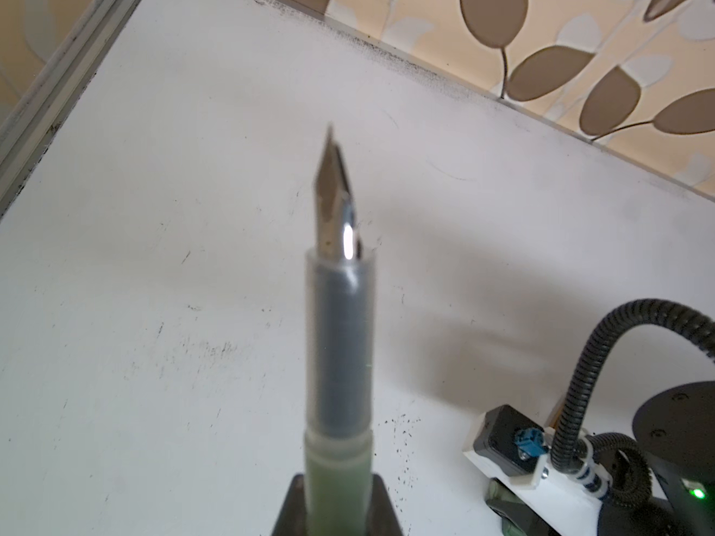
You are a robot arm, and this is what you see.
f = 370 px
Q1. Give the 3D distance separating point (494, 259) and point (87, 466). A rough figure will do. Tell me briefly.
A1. Straight-line distance, point (494, 259) to point (87, 466): 42 cm.

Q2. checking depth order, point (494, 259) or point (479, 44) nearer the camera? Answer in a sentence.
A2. For point (494, 259) versus point (479, 44), closer to the camera is point (494, 259).

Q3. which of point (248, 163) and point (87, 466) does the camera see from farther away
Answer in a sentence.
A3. Seen from the camera, of point (248, 163) and point (87, 466) the further one is point (248, 163).

